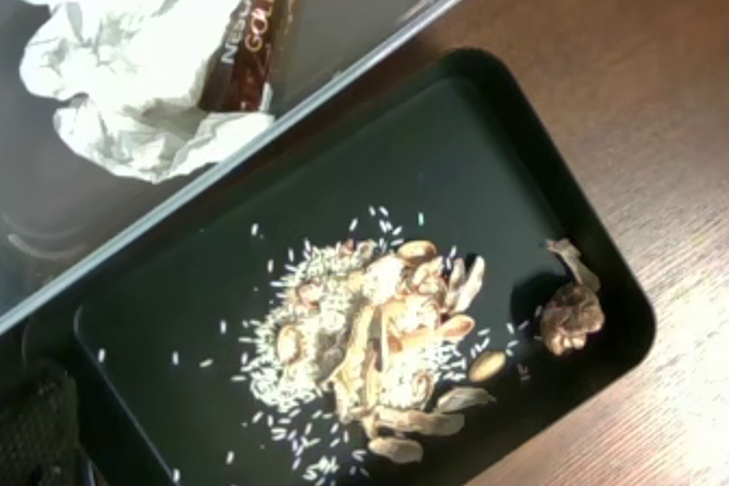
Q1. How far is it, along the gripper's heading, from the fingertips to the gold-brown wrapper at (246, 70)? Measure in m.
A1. 0.24 m

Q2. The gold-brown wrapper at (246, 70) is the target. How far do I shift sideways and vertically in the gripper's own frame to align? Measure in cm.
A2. left by 8 cm, then down by 4 cm

